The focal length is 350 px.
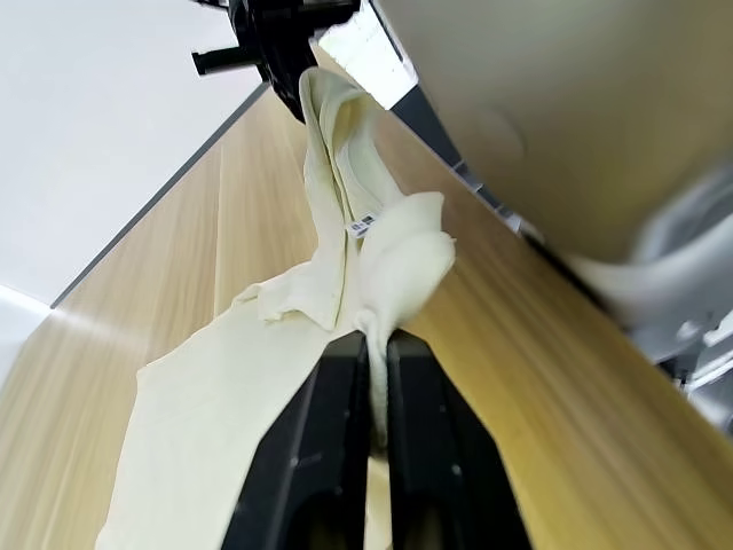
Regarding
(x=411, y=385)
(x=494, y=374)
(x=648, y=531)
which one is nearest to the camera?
(x=411, y=385)

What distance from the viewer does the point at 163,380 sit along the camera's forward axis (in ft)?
1.156

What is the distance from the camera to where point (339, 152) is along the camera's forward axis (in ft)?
0.650

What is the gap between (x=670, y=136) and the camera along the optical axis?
9.7 centimetres

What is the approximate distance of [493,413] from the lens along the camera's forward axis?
17.3cm

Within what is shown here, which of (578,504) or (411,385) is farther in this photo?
(578,504)

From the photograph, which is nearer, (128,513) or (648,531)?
(648,531)

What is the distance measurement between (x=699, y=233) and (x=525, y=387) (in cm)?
9.6

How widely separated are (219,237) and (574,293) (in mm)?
413

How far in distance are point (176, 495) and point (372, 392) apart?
259mm

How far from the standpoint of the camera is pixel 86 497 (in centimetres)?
33.7

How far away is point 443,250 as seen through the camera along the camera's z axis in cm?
9.7

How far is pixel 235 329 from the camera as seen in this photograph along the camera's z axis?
1.043 feet

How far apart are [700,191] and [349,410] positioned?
134 millimetres

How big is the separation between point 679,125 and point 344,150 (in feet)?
0.490

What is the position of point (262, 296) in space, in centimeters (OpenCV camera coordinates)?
(-9.8, -0.3, 31.0)

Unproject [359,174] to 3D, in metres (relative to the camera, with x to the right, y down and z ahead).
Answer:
(-0.008, -0.072, 0.200)

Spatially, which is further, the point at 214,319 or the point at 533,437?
the point at 214,319

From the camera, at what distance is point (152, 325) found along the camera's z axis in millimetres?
436

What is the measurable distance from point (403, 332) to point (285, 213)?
1.112 feet

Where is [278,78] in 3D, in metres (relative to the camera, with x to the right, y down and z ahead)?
(-0.063, -0.148, 0.233)

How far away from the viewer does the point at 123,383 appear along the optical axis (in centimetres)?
40.3

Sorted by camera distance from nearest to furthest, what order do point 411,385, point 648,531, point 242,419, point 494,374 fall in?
point 411,385, point 648,531, point 494,374, point 242,419
